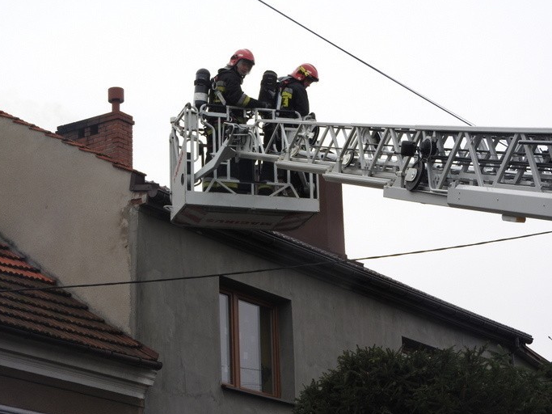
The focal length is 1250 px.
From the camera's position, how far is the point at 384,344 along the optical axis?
65.7 feet

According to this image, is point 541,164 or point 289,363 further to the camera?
point 289,363

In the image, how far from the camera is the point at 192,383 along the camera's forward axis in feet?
52.5

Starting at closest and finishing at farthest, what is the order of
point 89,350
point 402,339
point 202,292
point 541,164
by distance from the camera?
point 541,164
point 89,350
point 202,292
point 402,339

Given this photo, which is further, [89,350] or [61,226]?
[61,226]

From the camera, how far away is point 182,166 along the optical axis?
15509 mm

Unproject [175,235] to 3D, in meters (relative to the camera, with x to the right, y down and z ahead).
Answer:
(-1.33, 0.38, 16.55)

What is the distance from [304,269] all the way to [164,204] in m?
3.32

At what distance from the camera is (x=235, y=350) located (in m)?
17.2

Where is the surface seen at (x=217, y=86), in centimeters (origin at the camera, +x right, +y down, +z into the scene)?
(-76, -154, 1602)

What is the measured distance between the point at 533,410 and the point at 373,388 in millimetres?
1884

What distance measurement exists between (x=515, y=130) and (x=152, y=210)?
6.02 meters

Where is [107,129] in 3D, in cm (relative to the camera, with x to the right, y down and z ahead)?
(-255, -117, 1885)

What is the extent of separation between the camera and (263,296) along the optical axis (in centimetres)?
1805

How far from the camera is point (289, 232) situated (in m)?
20.1

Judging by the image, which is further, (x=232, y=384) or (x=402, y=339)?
(x=402, y=339)

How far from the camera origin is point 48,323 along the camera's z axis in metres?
14.3

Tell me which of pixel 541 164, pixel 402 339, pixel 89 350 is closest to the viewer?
pixel 541 164

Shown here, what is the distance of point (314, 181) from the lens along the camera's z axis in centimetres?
1623

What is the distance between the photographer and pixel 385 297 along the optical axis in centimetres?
2028

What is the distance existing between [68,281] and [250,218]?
260 centimetres

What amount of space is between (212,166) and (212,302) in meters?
2.27

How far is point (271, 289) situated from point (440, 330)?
4892 mm
